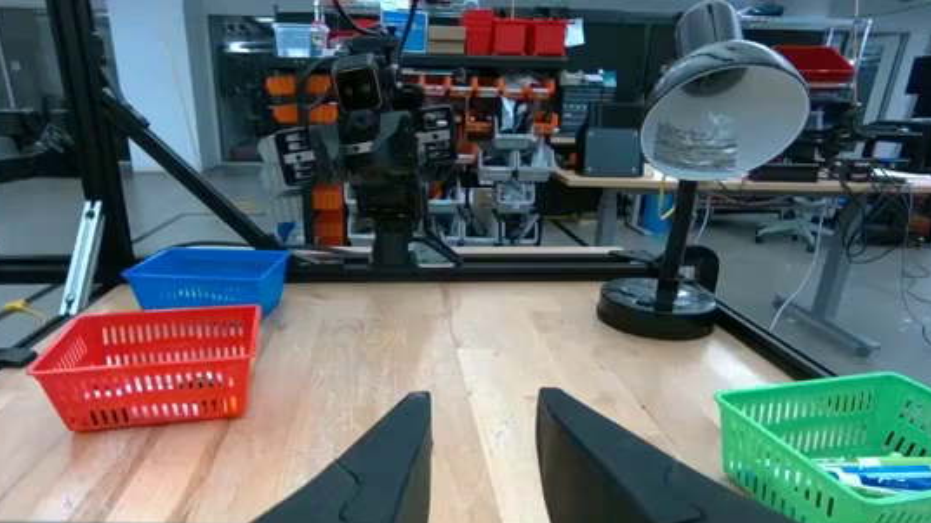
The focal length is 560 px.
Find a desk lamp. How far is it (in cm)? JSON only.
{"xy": [725, 120], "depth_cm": 49.9}
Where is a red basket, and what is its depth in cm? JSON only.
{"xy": [141, 367], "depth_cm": 39.1}
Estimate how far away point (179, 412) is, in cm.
41.8
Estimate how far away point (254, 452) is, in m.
0.40
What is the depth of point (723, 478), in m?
0.38
